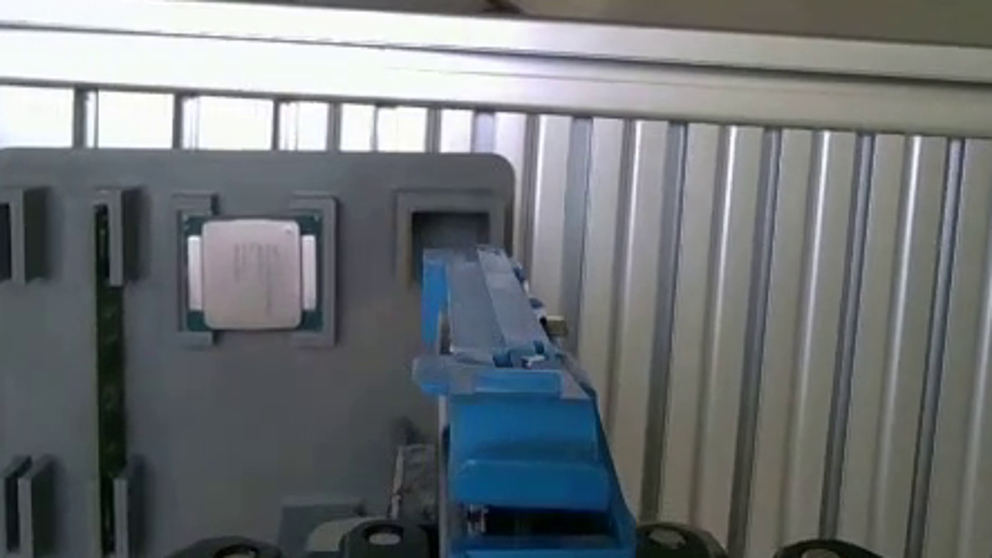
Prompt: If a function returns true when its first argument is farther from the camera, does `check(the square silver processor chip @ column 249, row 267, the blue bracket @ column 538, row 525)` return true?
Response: Yes

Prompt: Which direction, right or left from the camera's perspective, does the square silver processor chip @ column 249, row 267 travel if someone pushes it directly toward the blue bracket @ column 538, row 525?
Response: Right

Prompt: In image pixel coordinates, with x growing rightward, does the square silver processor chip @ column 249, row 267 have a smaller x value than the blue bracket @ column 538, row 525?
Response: Yes

